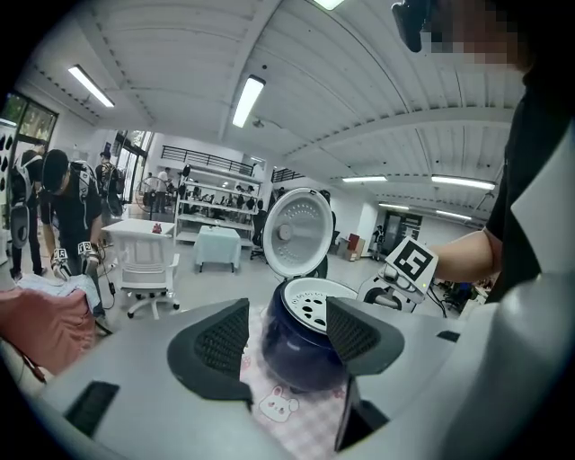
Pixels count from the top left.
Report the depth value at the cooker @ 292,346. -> 0.21 meters
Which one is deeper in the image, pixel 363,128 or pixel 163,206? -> pixel 163,206
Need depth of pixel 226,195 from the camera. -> 3.25 meters
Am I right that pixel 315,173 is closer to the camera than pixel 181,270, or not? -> no
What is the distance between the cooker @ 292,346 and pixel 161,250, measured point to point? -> 1.14 meters
